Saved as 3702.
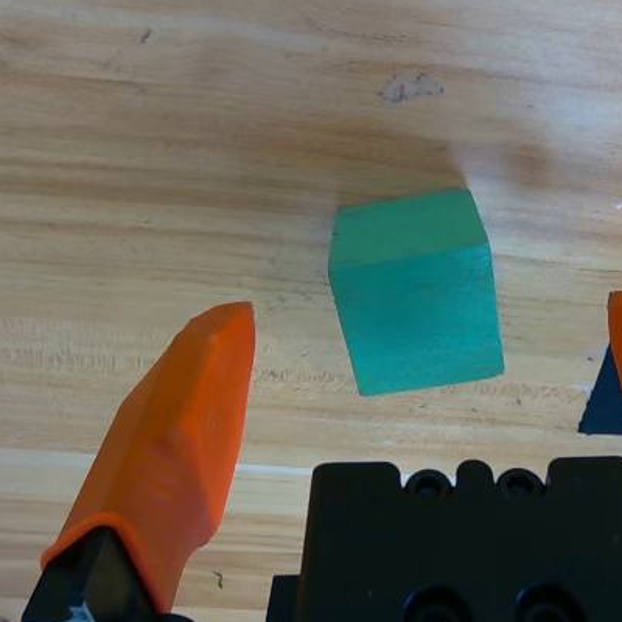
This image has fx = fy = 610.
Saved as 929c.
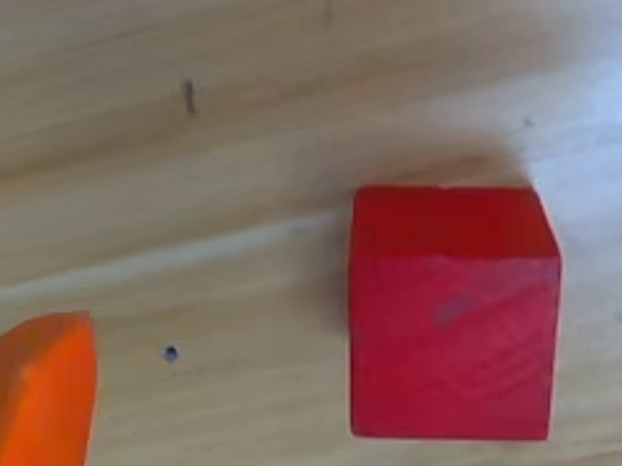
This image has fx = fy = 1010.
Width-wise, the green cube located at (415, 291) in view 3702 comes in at 39 millimeters.
